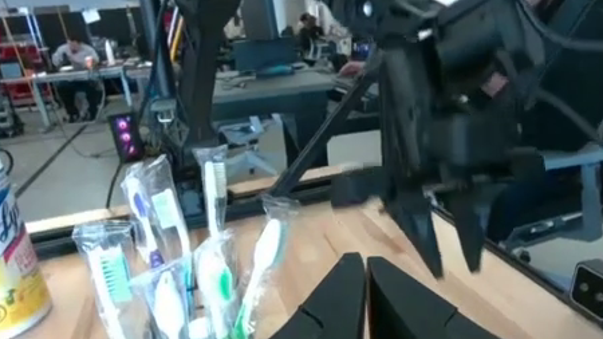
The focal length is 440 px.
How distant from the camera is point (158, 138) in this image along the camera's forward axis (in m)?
0.657

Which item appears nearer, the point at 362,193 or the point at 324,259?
the point at 362,193

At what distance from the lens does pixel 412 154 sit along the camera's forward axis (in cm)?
36.2

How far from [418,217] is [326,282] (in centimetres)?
30.2

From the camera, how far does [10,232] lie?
47.4 cm

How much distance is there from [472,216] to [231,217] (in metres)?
0.451

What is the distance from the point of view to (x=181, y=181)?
0.693m

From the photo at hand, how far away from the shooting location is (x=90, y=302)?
0.547 metres

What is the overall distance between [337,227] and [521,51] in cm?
43.1

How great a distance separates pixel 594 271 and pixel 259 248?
337 mm

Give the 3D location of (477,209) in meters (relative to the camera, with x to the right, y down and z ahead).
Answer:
(0.156, 0.036, 0.375)

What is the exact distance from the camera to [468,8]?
33.8cm

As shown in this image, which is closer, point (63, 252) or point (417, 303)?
point (417, 303)

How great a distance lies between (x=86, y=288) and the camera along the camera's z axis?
1.910 feet

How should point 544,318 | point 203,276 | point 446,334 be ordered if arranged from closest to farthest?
point 446,334 < point 203,276 < point 544,318

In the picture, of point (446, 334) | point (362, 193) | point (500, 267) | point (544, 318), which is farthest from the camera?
point (500, 267)

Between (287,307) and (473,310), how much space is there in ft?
0.681

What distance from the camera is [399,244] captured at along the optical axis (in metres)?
0.615

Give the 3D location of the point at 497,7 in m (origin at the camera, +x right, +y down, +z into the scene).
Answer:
(0.145, -0.120, 0.321)

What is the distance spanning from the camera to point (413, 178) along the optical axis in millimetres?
371

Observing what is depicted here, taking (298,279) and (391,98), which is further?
(298,279)

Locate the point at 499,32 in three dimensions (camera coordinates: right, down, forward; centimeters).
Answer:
(14.8, -10.2, 32.3)

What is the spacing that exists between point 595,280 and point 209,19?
0.510 metres
